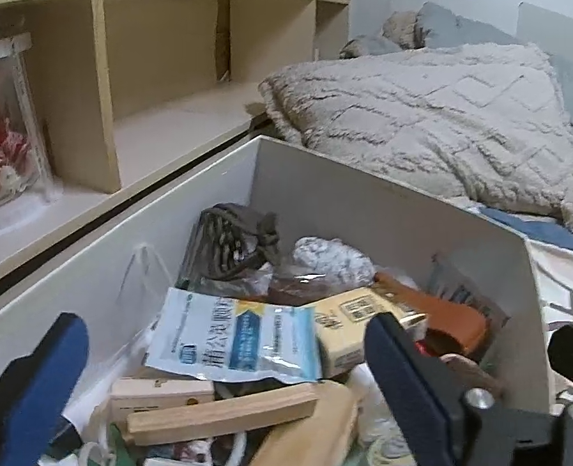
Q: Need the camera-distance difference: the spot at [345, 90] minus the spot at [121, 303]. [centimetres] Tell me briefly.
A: 34.9 cm more distance.
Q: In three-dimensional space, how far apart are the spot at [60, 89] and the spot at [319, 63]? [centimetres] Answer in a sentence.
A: My estimate is 44.9 cm.
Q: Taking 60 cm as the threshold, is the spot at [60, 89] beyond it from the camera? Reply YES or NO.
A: NO
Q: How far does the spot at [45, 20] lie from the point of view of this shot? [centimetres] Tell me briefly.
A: Roughly 35.1 cm from the viewpoint.
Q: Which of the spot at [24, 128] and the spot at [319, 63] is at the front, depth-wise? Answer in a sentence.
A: It's the spot at [24, 128].
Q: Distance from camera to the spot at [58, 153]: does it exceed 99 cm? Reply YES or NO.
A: NO
